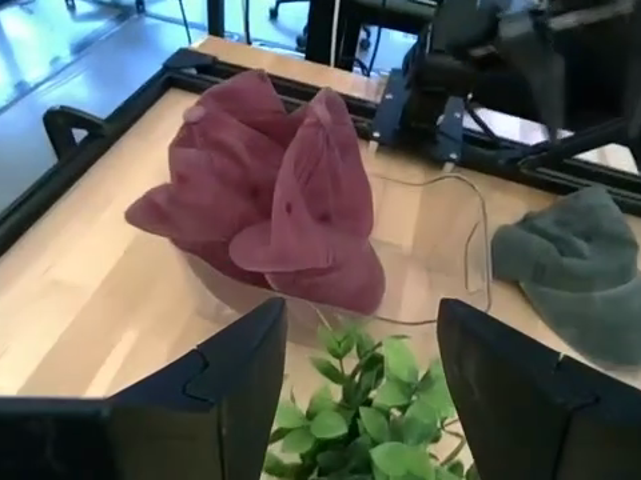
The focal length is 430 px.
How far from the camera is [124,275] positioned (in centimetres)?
41.9

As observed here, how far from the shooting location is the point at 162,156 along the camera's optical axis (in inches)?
21.24

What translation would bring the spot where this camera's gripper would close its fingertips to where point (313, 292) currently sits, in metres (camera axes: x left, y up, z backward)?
(0.016, -0.019, -0.217)

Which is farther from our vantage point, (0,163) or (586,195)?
(0,163)

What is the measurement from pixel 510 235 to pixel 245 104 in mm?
317

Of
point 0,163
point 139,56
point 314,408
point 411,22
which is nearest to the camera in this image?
point 314,408

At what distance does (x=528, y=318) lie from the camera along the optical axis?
1.492 feet

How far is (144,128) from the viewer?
570mm

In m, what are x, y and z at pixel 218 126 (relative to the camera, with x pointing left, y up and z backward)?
(0.073, 0.082, -0.311)

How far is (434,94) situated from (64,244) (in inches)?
18.31

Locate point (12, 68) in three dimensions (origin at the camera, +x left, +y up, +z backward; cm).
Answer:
(162.7, 90.6, -227.2)

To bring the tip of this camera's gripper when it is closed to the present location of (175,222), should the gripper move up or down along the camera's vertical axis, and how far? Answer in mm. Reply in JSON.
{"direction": "up", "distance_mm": 32}

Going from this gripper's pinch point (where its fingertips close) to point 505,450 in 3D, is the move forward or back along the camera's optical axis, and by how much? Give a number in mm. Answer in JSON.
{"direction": "back", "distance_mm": 37}

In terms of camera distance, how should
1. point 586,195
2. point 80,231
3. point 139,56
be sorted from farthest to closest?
point 139,56
point 586,195
point 80,231

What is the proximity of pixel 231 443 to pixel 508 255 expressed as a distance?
0.454 m

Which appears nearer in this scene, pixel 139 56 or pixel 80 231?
pixel 80 231

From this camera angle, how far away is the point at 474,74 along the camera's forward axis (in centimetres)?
50.4

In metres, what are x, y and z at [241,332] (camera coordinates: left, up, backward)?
(0.015, -0.018, -0.083)

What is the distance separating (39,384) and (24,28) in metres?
3.018

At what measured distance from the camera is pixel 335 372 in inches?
10.06

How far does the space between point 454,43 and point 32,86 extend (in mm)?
2432

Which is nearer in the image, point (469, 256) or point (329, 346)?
point (329, 346)

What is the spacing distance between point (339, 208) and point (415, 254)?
18.0 centimetres

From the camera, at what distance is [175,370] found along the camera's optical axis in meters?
0.068

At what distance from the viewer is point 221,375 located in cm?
6.7

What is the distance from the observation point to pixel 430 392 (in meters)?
0.227

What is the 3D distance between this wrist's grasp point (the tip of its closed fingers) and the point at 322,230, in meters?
0.199
